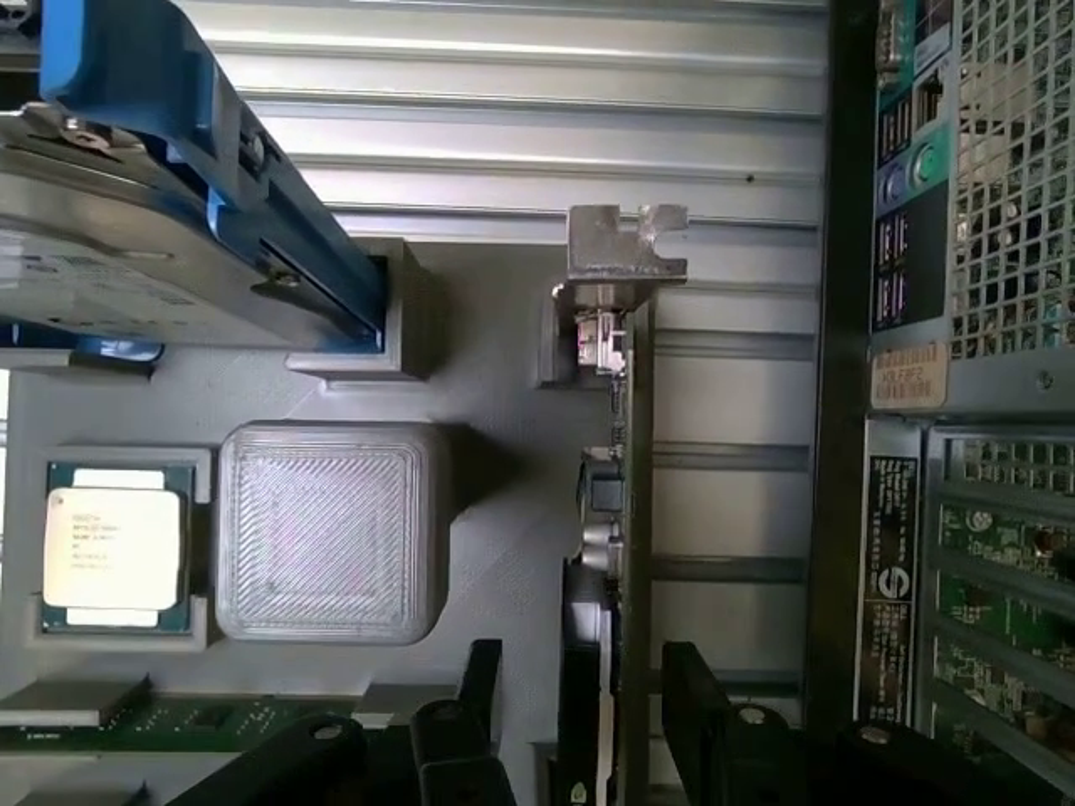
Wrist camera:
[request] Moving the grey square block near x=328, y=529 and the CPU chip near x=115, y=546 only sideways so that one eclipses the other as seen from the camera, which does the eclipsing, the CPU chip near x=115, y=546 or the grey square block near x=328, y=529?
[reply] the grey square block
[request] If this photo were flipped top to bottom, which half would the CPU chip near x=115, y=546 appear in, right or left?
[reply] left
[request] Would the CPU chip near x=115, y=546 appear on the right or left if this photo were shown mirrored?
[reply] right
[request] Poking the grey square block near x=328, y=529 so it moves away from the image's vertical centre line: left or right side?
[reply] right
